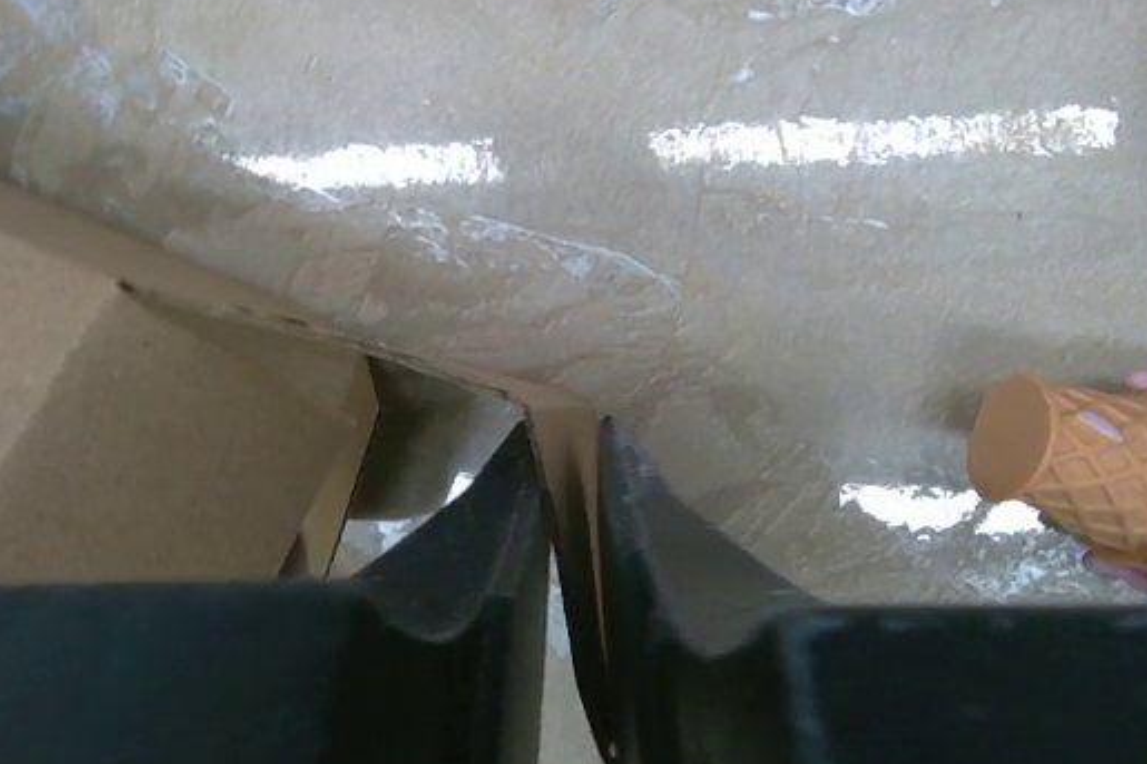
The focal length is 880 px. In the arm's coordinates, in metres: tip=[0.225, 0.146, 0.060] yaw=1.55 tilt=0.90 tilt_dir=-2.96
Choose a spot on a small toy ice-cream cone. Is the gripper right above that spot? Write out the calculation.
Small toy ice-cream cone: at (1134, 471)
Where the gripper would land: (626, 414)
Offset right in the picture ≈ 0.090 m
Offset up in the picture ≈ -0.004 m
Picture right, in the arm's axes = (cos(yaw), sin(yaw)) = (cos(1.55), sin(1.55)) = (0.021, 1.000)
Picture up, in the arm's axes = (-sin(yaw), cos(yaw)) = (-1.000, 0.021)
Move = offset right × picture right + offset up × picture up = 0.090 × (0.021, 1.000) + (-0.004) × (-1.000, 0.021) = (0.006, 0.090) m
Goal = tip + move = (0.225, 0.146) + (0.006, 0.090) = (0.231, 0.236) m
Distance to move = √(0.006² + 0.090²) = 0.090 m
Lined up (within 0.02 m)? 0.090 ≥ 0.02, so no
